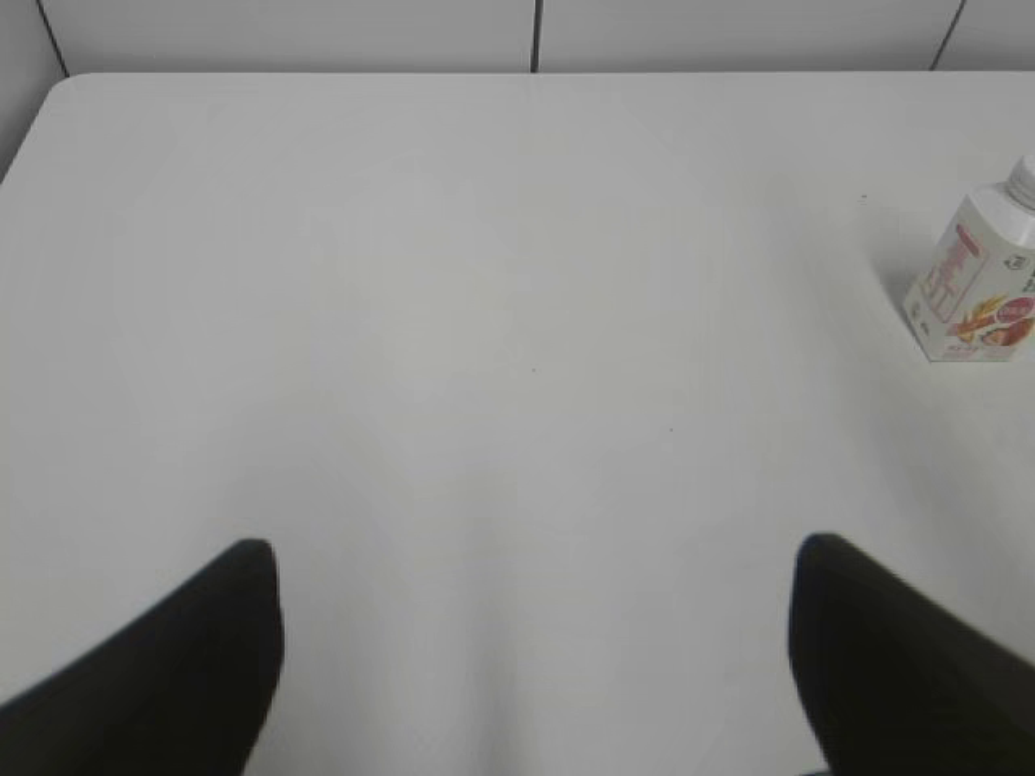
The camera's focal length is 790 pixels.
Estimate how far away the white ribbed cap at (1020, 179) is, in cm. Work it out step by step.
Physical span: about 2.2 cm
Opposite edges: (1020, 160), (1020, 202)
Apparent span = 202 - 160 = 42 px
Depth = focal length * physical span / apparent span = 790 * 2.2 / 42 = 41.4 cm
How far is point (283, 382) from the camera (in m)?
0.419
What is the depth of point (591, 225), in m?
0.505
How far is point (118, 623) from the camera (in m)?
0.334
